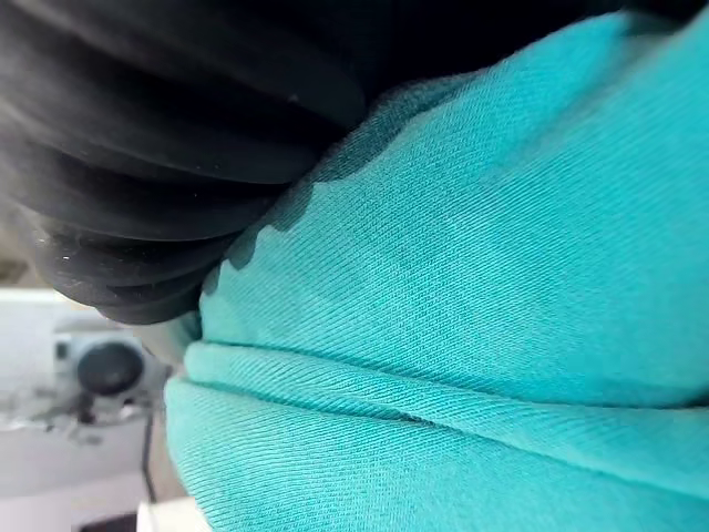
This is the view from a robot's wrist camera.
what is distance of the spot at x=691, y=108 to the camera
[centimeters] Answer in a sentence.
Relative to the camera, the spot at x=691, y=108 sits at a depth of 4.4 centimeters.
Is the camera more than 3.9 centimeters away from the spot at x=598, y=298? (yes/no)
Yes.
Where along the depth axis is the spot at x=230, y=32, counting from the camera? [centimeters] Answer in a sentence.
Measured from the camera, the spot at x=230, y=32 is 5.6 centimeters away.
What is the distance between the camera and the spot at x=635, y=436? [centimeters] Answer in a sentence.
From where the picture was taken, the spot at x=635, y=436 is about 6.2 centimeters away.
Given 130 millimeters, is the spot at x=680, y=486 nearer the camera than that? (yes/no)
Yes.
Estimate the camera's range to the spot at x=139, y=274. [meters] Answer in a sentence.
From where the picture was taken, the spot at x=139, y=274 is about 0.072 meters away.
